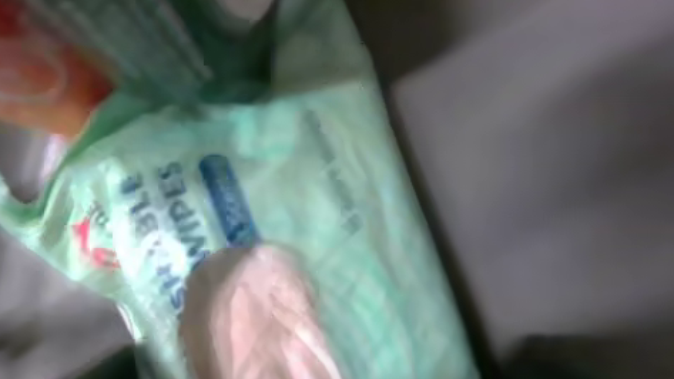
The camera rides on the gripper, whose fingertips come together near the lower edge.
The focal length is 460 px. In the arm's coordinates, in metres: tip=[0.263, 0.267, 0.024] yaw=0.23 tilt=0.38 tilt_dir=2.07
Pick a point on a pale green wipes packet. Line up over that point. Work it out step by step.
Pale green wipes packet: pixel (183, 184)
Where the gripper would land: (316, 373)
Offset right in the picture ≈ -0.020 m
Offset up in the picture ≈ 0.039 m
Picture right, in the arm's axes = (cos(yaw), sin(yaw)) = (cos(0.23), sin(0.23)) = (0.974, 0.228)
Picture up, in the arm's axes = (-sin(yaw), cos(yaw)) = (-0.228, 0.974)
Move = offset right × picture right + offset up × picture up = -0.020 × (0.974, 0.228) + 0.039 × (-0.228, 0.974) = (-0.028, 0.033) m
New position = tip + move = (0.263, 0.267) + (-0.028, 0.033) = (0.235, 0.300) m
Distance to move = √((-0.028)² + 0.033²) = 0.043 m
Lined up to begin with (within 0.02 m)? 0.043 ≥ 0.02, so no
